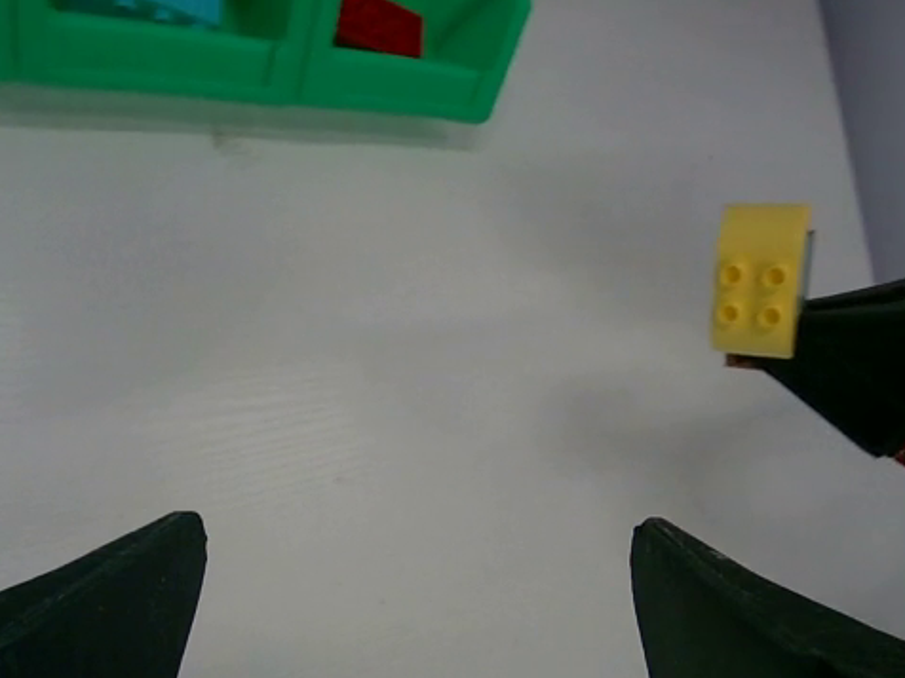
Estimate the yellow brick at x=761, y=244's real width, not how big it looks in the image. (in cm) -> Looks like 3.3 cm.
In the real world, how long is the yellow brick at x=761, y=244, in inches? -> I'd guess 2.4 in.
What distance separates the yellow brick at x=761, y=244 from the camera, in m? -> I'd say 0.290 m.
